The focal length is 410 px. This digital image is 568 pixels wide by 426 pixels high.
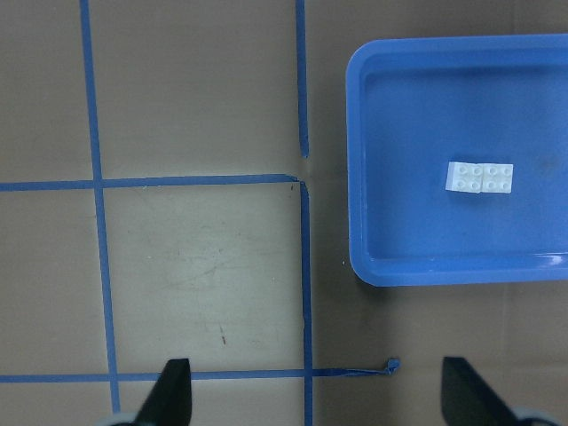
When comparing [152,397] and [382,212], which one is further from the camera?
[382,212]

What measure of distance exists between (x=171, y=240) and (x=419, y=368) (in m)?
0.341

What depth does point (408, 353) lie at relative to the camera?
1.655ft

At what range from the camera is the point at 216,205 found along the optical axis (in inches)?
19.11

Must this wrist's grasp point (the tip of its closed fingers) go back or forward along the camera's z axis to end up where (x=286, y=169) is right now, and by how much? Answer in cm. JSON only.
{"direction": "forward", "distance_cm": 31.9}

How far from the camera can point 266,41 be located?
463mm

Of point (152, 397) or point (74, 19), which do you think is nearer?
point (152, 397)

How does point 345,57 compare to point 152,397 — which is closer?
point 152,397

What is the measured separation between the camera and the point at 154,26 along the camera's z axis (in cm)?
46.2

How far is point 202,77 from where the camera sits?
0.469m

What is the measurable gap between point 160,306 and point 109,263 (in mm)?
80

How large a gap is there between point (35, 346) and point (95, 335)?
0.078 meters

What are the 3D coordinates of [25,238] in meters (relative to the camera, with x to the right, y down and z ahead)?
(-0.315, 0.031, 0.491)

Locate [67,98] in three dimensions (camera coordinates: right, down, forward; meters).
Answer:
(-0.255, -0.132, 0.472)

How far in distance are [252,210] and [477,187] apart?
257mm

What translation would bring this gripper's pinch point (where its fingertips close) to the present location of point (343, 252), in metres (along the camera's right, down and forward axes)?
(0.054, -0.010, 0.330)

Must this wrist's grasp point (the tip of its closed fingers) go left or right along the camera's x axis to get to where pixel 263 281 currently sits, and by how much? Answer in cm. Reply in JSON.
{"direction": "left", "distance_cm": 4.2}

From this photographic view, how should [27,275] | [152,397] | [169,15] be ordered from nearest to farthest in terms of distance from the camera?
[152,397] < [169,15] < [27,275]

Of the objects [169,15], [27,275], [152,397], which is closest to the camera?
[152,397]

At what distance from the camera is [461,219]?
1.588ft

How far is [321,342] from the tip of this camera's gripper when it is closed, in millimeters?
359

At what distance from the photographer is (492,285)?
494 mm

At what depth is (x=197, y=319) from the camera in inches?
19.75

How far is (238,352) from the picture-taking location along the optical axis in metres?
0.506

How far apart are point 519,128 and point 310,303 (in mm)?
318

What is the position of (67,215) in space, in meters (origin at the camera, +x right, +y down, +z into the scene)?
(-0.262, 0.004, 0.488)
